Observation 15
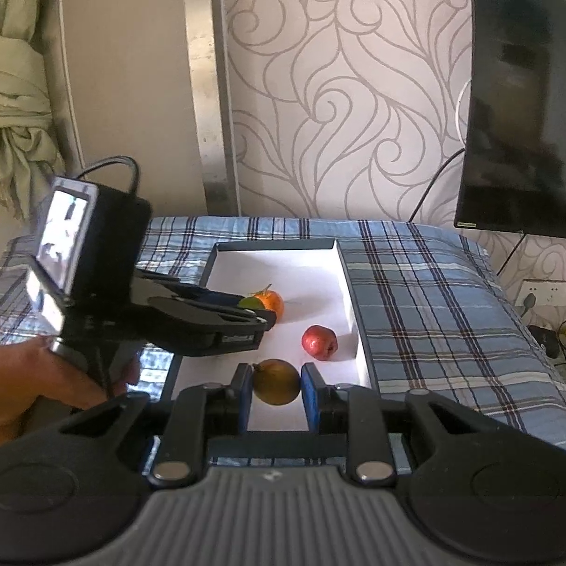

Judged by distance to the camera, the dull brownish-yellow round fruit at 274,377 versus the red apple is closer.
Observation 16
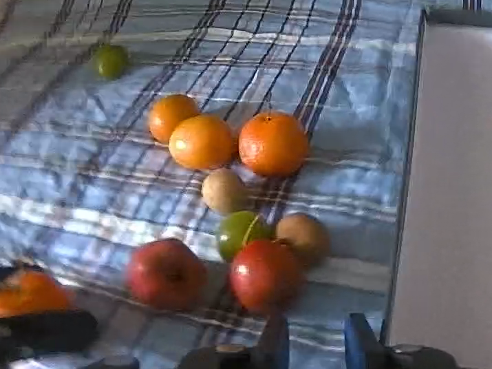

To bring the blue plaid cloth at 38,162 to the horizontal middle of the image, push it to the right.
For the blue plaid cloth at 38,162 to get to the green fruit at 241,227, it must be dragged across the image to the right.
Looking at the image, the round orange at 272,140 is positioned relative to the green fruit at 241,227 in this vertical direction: up.
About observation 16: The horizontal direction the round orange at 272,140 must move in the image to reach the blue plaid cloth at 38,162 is left.
